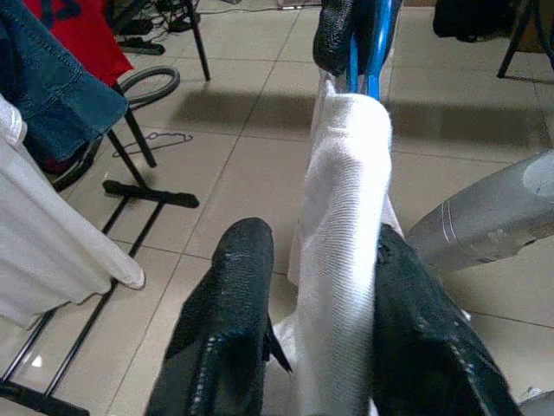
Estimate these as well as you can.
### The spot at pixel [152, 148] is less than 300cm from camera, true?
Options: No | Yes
Yes

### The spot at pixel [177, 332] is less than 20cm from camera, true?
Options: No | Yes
Yes

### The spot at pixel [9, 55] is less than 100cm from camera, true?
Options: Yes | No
Yes

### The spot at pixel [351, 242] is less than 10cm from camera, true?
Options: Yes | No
Yes

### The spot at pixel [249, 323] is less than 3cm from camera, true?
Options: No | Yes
No

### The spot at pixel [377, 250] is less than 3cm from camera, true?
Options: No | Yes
No

